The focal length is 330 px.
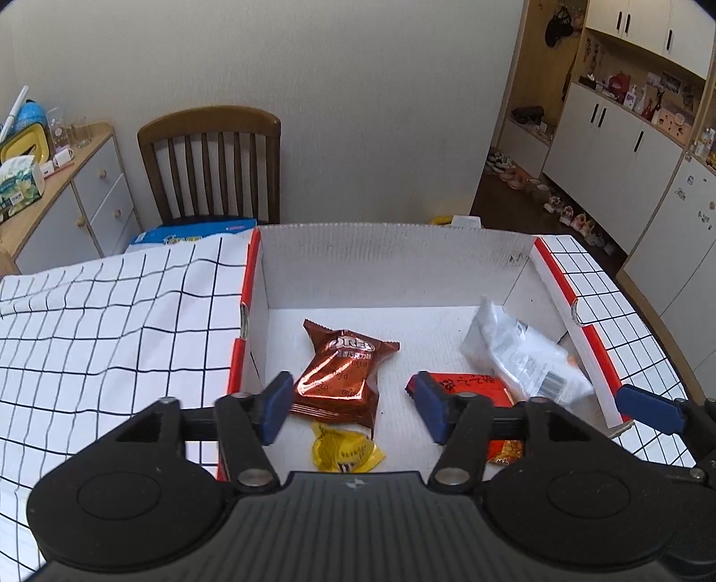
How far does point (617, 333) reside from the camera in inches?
14.03

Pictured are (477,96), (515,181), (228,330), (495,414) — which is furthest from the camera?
(515,181)

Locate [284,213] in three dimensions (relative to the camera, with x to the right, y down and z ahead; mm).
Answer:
(-235, -287, 1099)

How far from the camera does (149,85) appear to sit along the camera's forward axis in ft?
2.145

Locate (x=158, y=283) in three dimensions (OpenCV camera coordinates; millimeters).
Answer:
(-227, -17, 342)

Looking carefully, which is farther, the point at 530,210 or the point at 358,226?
the point at 530,210

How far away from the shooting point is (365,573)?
3.7 centimetres

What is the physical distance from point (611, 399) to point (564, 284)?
11.1 cm

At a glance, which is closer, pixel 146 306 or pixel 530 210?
pixel 146 306

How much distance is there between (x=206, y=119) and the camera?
750mm

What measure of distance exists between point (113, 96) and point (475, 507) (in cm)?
109.5

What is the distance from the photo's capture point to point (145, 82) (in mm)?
642

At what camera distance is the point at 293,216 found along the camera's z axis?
1.119 m

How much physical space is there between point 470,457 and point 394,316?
0.921ft

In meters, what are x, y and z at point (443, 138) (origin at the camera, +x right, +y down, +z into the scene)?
(0.302, -0.538, 1.011)

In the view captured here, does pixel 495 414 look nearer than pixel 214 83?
Yes

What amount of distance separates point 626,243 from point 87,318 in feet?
7.571

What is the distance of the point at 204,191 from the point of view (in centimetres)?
93.3

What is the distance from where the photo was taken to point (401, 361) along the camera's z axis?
12.15 inches

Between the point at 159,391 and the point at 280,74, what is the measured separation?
85.4 cm

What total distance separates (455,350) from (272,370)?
17.9cm

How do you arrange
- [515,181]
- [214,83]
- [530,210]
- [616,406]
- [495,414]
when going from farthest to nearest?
[515,181] → [530,210] → [214,83] → [616,406] → [495,414]

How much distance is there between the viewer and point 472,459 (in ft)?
0.213
